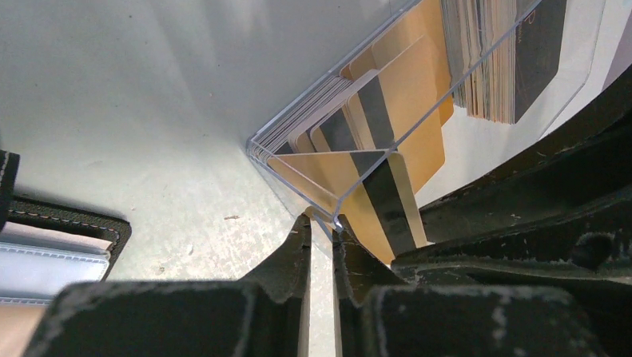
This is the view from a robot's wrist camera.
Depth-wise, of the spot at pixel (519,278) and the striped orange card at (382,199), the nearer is the spot at pixel (519,278).
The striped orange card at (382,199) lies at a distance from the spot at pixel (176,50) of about 9 centimeters.
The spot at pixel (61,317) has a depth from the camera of 3 centimeters.
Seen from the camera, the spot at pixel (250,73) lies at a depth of 14 centimeters.
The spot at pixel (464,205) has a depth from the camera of 13 centimeters.
